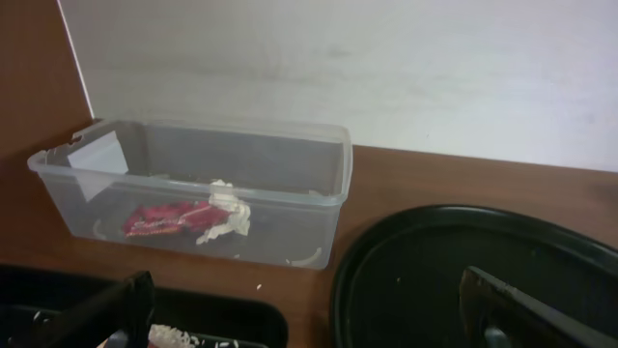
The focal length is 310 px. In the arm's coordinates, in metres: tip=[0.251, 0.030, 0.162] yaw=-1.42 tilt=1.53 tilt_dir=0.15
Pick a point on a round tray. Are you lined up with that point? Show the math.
Round tray: pixel (435, 261)
Going straight down, the gripper lands: below the image
Gap right in the image: about 0.153 m
Gap up in the image: about 0.196 m
Image right, in the arm's axes = (cos(yaw), sin(yaw)) = (cos(-1.42), sin(-1.42)) = (0.150, -0.989)
Image up, in the arm's axes = (-sin(yaw), cos(yaw)) = (0.989, 0.150)
Move = gap right * image right + gap up * image up = 0.153 * (0.150, -0.989) + 0.196 * (0.989, 0.150) = (0.217, -0.122) m
New position = tip + move = (0.251, 0.030) + (0.217, -0.122) = (0.468, -0.092) m
Length of the move = sqrt(0.217^2 + (-0.122)^2) = 0.249 m
Lined up (within 0.02 m)? 0.249 >= 0.02, so no
